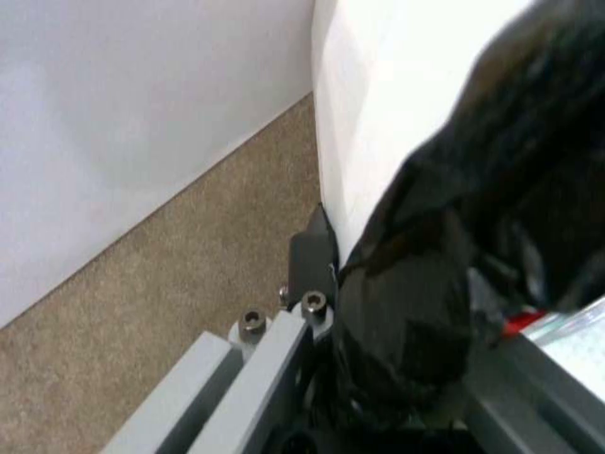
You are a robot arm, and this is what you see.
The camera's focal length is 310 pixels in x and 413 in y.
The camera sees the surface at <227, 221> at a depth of 0.35 m.
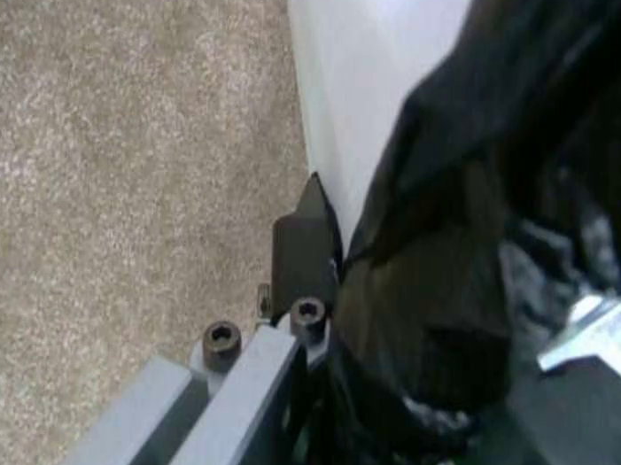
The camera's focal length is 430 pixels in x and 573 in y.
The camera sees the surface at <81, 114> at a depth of 0.25 m.
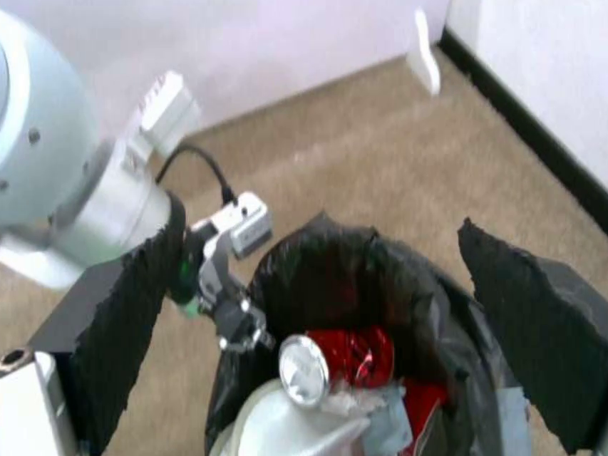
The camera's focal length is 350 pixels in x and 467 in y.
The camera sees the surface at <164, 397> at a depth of 0.58 m.
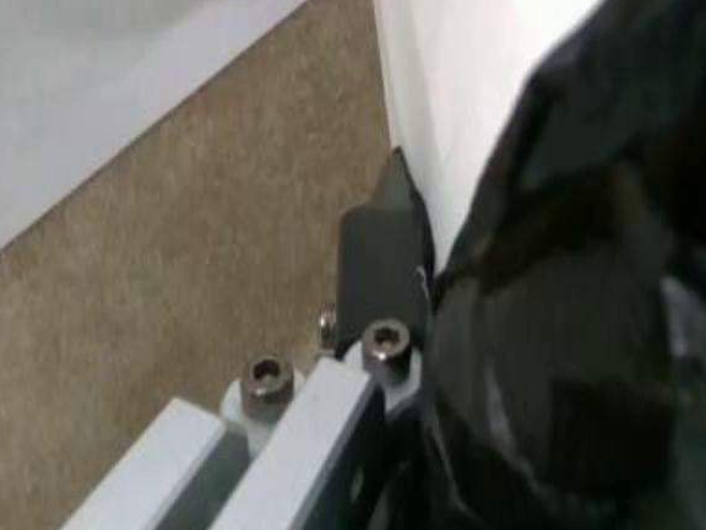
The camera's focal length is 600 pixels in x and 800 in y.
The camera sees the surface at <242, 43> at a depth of 0.40 m.
